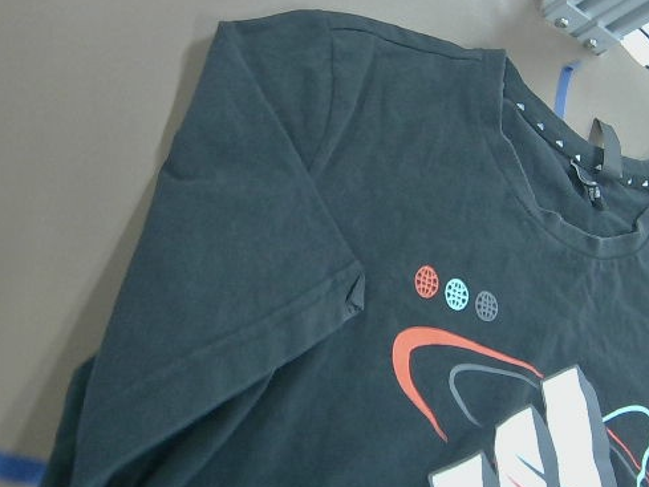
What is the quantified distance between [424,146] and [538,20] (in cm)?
16.9

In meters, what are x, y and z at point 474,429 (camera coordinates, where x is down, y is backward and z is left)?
(0.102, -0.343, -0.083)

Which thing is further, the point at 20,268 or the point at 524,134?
the point at 524,134

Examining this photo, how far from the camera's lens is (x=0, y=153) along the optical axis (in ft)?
0.85

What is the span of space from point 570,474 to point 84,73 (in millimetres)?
346

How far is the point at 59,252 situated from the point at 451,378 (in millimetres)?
211

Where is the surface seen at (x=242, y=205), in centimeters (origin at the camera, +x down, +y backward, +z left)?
(-1.9, -29.7, 4.0)

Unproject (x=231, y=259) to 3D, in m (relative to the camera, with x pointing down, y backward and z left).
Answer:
(0.007, -0.284, 0.043)

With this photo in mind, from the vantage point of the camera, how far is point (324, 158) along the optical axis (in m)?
0.33

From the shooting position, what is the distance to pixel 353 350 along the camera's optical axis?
1.040 feet

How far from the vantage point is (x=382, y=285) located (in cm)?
33.4

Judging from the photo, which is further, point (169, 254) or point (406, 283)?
point (406, 283)

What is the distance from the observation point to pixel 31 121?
26.8cm

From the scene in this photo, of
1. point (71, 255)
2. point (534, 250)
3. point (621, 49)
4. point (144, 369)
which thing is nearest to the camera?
point (144, 369)

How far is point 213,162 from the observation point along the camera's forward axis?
29.8 cm

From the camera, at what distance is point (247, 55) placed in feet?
1.07

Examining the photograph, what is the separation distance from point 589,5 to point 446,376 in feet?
0.95

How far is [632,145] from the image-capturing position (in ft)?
1.58

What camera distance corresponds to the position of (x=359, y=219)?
0.34m

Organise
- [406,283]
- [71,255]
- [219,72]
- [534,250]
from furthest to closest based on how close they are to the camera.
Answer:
1. [534,250]
2. [406,283]
3. [219,72]
4. [71,255]

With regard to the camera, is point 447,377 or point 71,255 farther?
point 447,377

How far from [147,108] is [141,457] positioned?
15.8 cm

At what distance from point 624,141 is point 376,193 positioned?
250 mm
